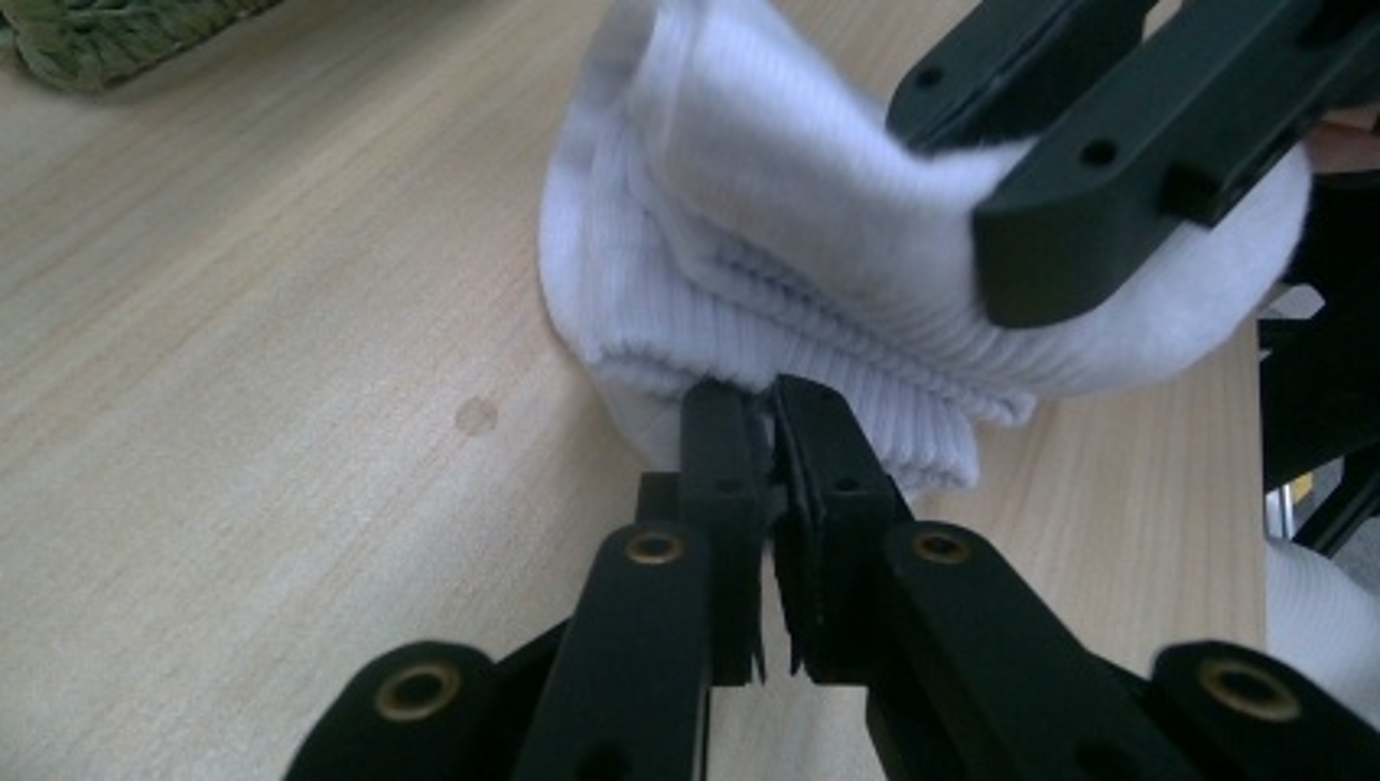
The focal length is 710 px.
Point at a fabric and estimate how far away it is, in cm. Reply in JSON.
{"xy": [759, 239], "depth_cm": 8.4}
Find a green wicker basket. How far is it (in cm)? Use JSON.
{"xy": [82, 40], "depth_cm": 10.3}
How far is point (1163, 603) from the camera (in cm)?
13.6
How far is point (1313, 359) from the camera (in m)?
0.336
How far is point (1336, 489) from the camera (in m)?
1.076
